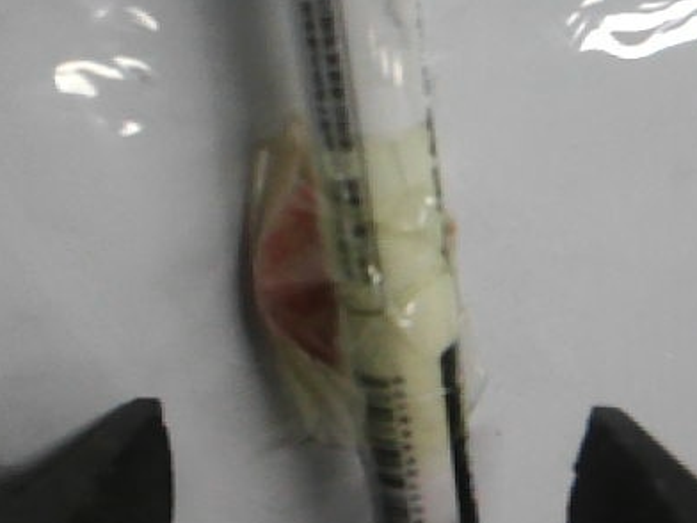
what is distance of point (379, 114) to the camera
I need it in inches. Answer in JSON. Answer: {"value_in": 3.9}
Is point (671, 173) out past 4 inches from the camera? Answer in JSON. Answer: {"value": true}
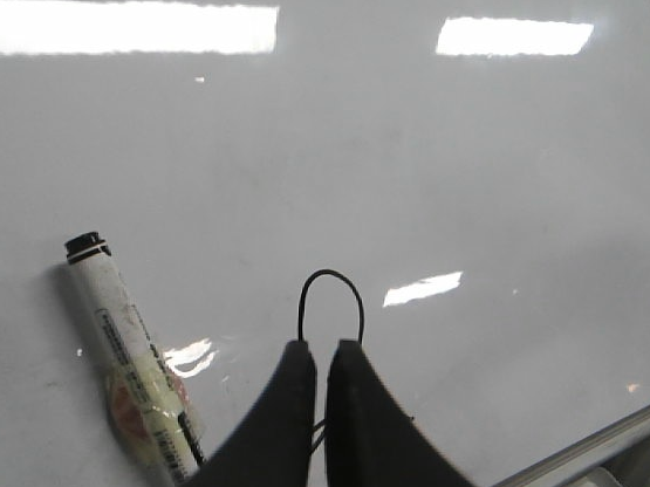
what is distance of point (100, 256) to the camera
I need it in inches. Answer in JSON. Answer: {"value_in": 8.8}
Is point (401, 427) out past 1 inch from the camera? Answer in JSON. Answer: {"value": true}
